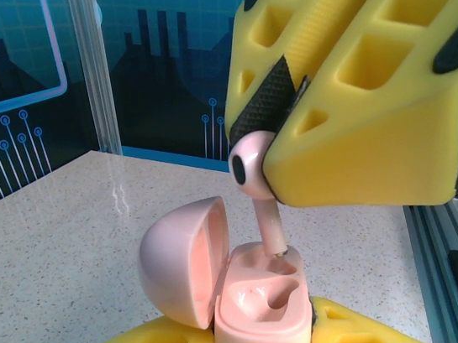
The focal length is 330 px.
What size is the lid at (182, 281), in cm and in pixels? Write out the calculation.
True span ≈ 2.7 cm
Edge pixels: (180, 323), (186, 205)
Span in pixels = √((186 − 180)² + (323 − 205)²) = 118 px
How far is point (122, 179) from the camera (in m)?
0.662
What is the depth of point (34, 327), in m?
0.359
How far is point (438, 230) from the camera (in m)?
0.558
